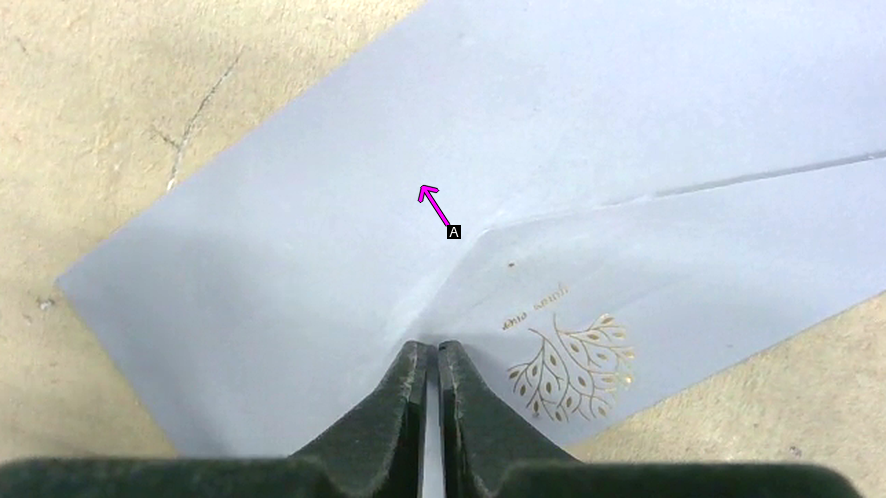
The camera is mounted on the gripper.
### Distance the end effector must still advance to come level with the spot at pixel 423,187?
About 36 mm.

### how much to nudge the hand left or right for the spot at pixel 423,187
2 mm to the left.

